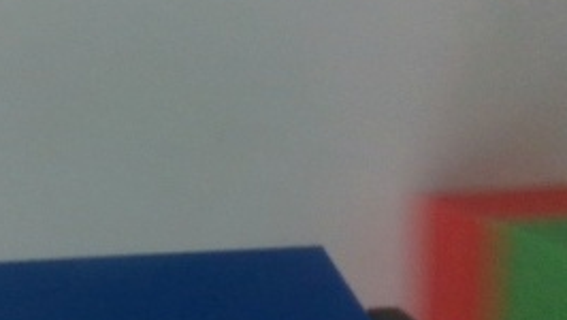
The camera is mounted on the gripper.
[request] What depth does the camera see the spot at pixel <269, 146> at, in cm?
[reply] around 27.7 cm
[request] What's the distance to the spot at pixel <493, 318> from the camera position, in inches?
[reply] around 10.3 in
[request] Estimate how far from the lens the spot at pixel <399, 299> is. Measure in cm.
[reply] around 29.3 cm
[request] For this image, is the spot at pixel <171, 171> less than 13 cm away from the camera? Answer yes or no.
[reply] no
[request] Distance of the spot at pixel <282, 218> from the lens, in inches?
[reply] around 11.0 in
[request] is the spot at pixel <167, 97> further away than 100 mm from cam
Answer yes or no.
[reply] yes
